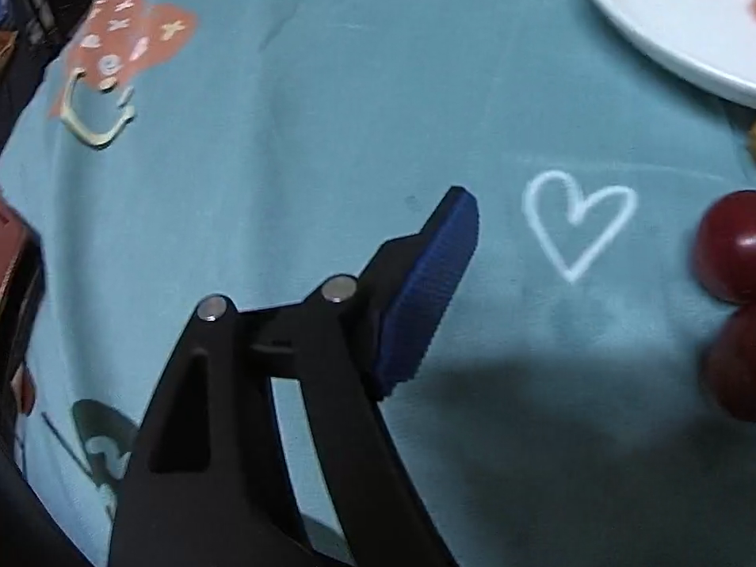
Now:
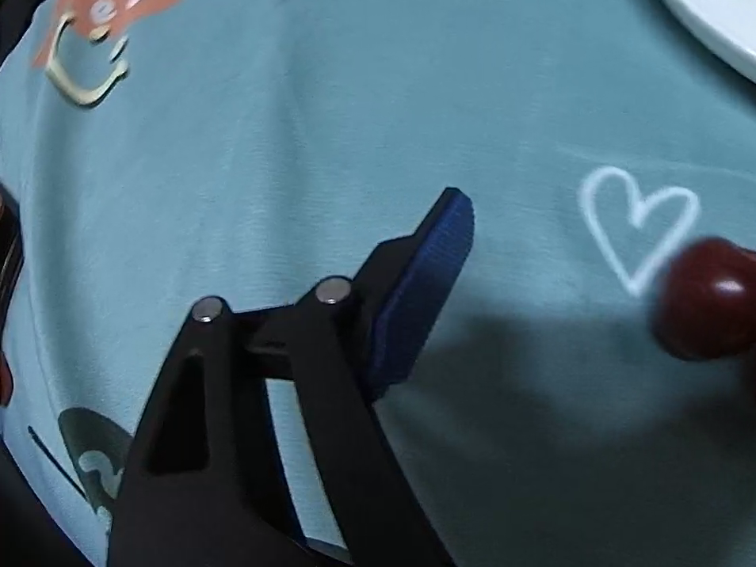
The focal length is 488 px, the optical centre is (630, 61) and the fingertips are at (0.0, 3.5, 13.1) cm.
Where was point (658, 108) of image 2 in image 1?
[599, 115]
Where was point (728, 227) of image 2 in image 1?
[665, 219]
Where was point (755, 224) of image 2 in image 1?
[692, 215]
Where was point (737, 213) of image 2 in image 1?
[675, 206]
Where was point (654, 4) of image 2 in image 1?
[597, 20]
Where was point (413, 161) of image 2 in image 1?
[380, 177]
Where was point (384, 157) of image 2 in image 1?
[356, 176]
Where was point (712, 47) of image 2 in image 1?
[650, 55]
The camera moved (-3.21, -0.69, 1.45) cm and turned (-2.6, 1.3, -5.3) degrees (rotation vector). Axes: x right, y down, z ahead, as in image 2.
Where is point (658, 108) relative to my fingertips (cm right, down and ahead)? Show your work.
Match in image 1: (599, 115)
Lens distortion: small
Corrected for the turn = (599, 115) rotated by (2.6, -1.3, 5.3) degrees = (584, 89)
Parallax in x = 584 - 658 = -74 px
Pixels from centre = 584 - 630 = -46 px
Depth = (focal length · move right - pixels from centre · move ahead) / parallax = (488 · (-3.21) - (-46) · 1.45) / (-74) = (-1566.48 - (-66.7)) / (-74) = -1499.78 / (-74) = 20.3 cm
Right of the camera = (x - centre x) · depth / focal length = (658 - 630) · 20.3 / 488 = 1.2 cm
Down from the camera = (y - centre y) · depth / focal length = (108 - 61) · 20.3 / 488 = 2.0 cm
From the fingertips = (right, down, depth) - fingertips = (1.2, 2.0, 20.3) - (0.0, 3.5, 13.1) = (1.2, -1.5, 7.2) cm
Between the fingers? no
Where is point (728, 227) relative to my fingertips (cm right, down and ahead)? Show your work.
Match in image 1: (665, 219)
Lens distortion: small
Corrected for the turn = (665, 219) rotated by (2.6, -1.3, 5.3) degrees = (640, 197)
Parallax in x = 640 - 728 = -88 px
Pixels from centre = 640 - 630 = 10 px
Depth = (focal length · move right - pixels from centre · move ahead) / parallax = (488 · (-3.21) - 10 · 1.45) / (-88) = (-1566.48 - 14.5) / (-88) = -1580.98 / (-88) = 18.0 cm
Right of the camera ≈ 3.8 cm
Down from the camera ≈ 6.5 cm
From the fingertips = (right, down, depth) - fingertips = (3.8, 6.5, 18.0) - (0.0, 3.5, 13.1) = (3.8, 3.0, 4.9) cm
Between the fingers? no
